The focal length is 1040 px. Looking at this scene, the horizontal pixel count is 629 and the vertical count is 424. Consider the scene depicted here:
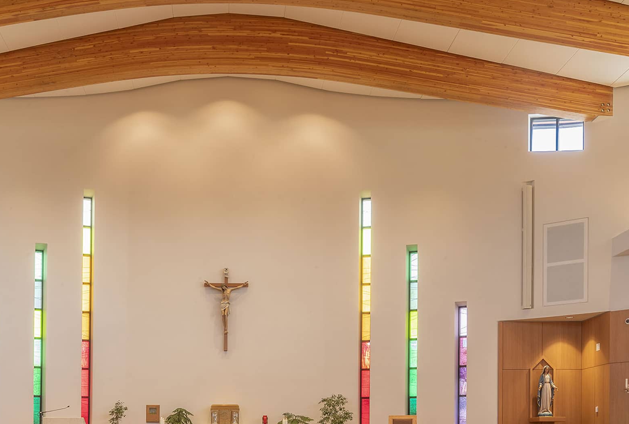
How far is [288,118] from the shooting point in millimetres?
15209

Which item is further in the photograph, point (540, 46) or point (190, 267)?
point (190, 267)

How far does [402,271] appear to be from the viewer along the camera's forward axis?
48.7 feet

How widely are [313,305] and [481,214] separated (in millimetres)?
2687

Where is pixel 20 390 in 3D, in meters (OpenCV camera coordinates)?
(-4.01, 2.44, 13.99)

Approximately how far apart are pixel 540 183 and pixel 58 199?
21.8ft

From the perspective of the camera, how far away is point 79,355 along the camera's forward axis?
14288 millimetres

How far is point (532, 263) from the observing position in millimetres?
13981

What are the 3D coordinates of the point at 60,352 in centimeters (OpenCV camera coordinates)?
(-353, 196, 1425)

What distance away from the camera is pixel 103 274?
1470cm

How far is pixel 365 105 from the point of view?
15201mm

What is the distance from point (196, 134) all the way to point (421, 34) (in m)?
3.95

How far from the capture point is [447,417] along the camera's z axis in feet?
47.4

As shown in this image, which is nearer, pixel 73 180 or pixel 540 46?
pixel 540 46

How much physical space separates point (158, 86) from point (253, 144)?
65.0 inches

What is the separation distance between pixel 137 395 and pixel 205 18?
17.5 ft

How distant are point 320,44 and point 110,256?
4339mm

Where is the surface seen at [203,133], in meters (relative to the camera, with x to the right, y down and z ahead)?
(-1.63, -1.15, 15.11)

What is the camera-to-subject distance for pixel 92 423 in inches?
563

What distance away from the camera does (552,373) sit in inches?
564
